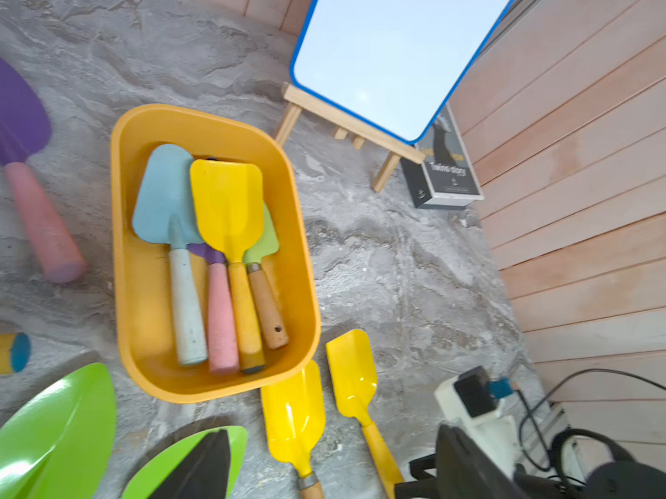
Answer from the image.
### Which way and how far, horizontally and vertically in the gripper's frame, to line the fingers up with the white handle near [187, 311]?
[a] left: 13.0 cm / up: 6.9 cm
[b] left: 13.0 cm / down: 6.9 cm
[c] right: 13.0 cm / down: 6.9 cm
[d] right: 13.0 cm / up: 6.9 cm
[b] left: 13.0 cm / down: 6.9 cm

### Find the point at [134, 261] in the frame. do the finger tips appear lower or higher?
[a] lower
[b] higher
[a] lower

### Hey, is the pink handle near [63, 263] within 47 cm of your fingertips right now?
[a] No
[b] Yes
[b] Yes

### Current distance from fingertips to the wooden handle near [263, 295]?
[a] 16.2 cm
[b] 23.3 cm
[b] 23.3 cm

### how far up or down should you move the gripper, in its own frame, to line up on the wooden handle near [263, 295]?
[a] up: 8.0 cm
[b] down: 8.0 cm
[b] down: 8.0 cm

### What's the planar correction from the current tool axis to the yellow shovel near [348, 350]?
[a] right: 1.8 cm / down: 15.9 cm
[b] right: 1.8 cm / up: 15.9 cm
[a] right: 1.8 cm / down: 15.9 cm

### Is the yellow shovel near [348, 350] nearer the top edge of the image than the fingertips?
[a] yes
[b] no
[a] yes

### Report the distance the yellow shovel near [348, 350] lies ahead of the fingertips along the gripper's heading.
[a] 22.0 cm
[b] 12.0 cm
[a] 22.0 cm

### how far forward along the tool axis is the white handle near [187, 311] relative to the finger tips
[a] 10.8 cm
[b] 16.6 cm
[b] 16.6 cm

